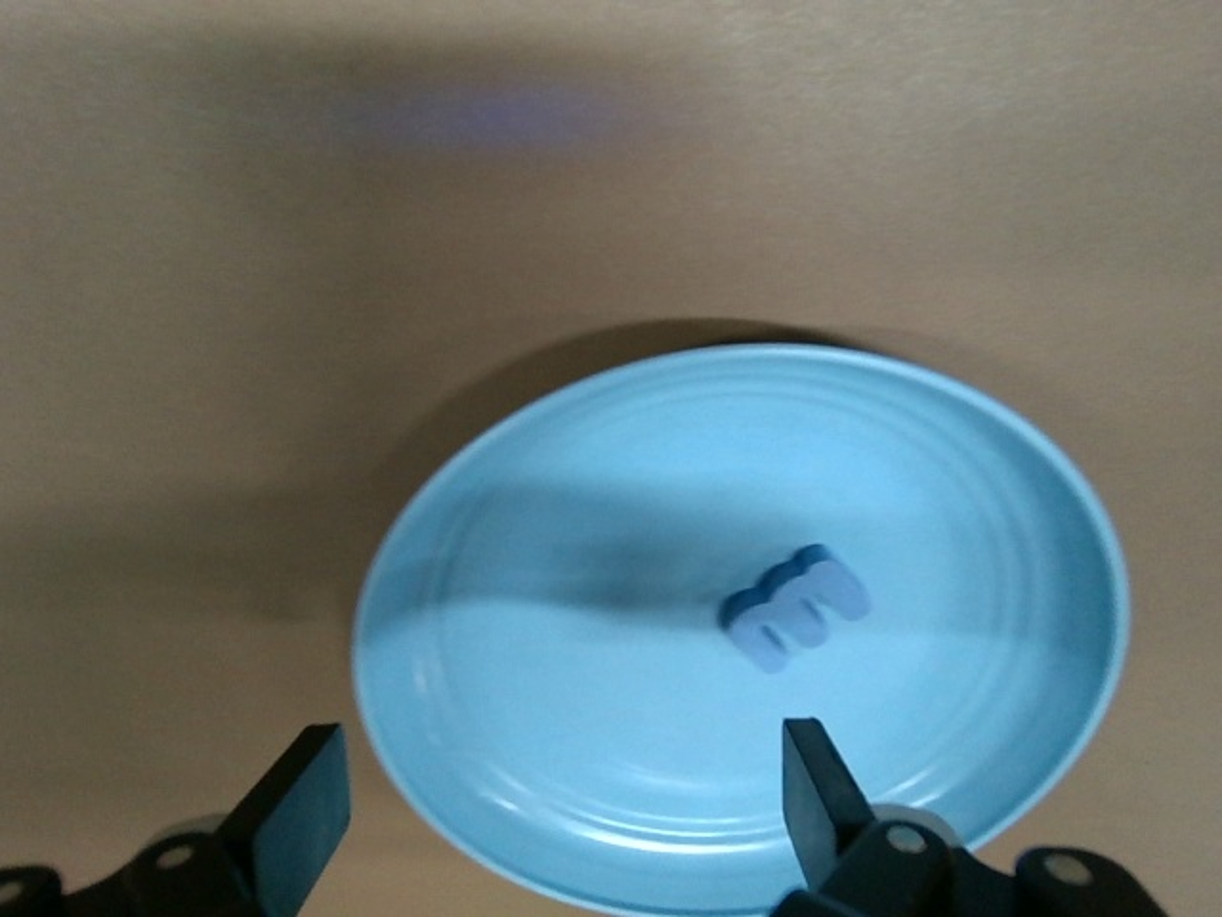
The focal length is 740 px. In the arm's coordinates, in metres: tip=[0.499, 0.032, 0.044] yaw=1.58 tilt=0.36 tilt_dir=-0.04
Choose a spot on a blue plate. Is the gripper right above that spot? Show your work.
Blue plate: at (575, 575)
Going straight down, the gripper lands at: (576, 608)
Error right in the image ≈ 0.000 m
Error up in the image ≈ 0.010 m
Image right, in the arm's axes = (cos(yaw), sin(yaw)) = (cos(1.58), sin(1.58)) = (-0.009, 1.000)
Image up, in the arm's axes = (-sin(yaw), cos(yaw)) = (-1.000, -0.009)
Move = error right × image right + error up × image up = 0.000 × (-0.009, 1.000) + 0.010 × (-1.000, -0.009) = (-0.010, 0.000) m
New position = tip + move = (0.499, 0.032) + (-0.010, 0.000) = (0.489, 0.032) m
Length of the move = √((-0.010)² + 0.000²) = 0.010 m
Lined up (within 0.02 m)? 0.010 < 0.02, so yes
